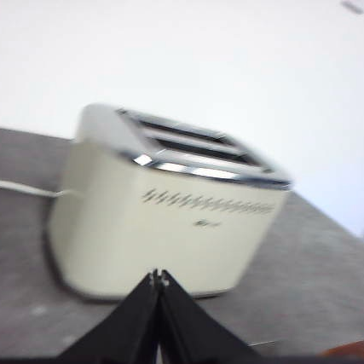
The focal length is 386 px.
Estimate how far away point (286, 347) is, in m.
0.478
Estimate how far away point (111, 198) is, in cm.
35.6
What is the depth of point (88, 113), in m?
0.400
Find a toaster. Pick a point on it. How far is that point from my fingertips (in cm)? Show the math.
Where the fingertips would meet: at (158, 283), depth ≈ 13.3 cm
Toaster: at (169, 217), depth ≈ 37.8 cm
Ahead = object depth - fingertip depth = 37.8 - 13.3 = 24.5 cm
Right of the fingertips ≈ 1.1 cm
Down from the fingertips ≈ -1.4 cm
Distance = sqrt(ahead^2 + right^2 + down^2) = sqrt(24.5^2 + 1.1^2 + (-1.4)^2) = 24.6 cm
